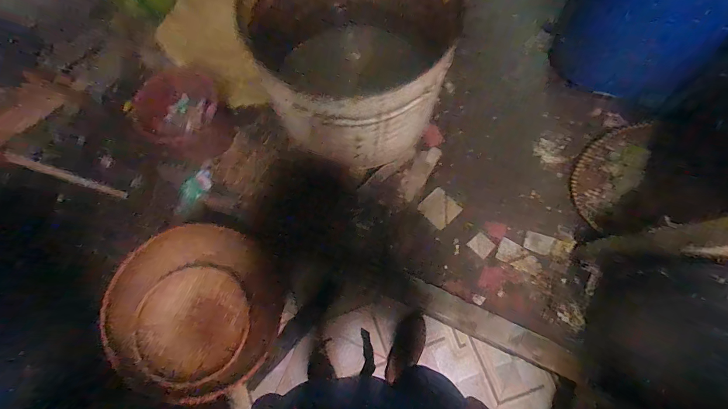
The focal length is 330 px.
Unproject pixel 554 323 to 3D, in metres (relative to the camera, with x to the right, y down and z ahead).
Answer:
(0.692, 0.435, 1.200)

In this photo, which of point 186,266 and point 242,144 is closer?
point 186,266

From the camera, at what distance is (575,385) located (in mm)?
1131

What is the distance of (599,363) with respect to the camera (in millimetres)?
1090

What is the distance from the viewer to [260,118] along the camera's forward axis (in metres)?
1.303

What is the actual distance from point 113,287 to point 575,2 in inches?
78.78

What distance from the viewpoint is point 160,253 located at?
107.2 centimetres

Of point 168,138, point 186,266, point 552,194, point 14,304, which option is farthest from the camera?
point 552,194

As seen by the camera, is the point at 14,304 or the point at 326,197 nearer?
the point at 14,304

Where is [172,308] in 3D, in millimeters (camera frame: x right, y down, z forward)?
(-636, 343, 1092)

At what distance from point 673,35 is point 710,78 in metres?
0.192

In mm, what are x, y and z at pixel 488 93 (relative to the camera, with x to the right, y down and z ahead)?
(580, -515, 1533)

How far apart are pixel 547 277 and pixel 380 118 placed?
90.2 centimetres

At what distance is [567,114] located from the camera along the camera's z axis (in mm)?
1420

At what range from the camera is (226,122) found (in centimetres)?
136.3

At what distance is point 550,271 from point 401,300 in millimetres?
571

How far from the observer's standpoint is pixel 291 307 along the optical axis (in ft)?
4.339

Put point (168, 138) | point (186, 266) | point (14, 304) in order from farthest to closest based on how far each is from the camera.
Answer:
point (168, 138) → point (186, 266) → point (14, 304)

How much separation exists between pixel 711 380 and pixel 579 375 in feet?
1.220

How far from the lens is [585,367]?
3.699ft

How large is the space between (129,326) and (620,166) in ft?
6.052

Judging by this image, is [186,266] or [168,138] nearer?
[186,266]

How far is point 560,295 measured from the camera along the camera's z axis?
1218 millimetres
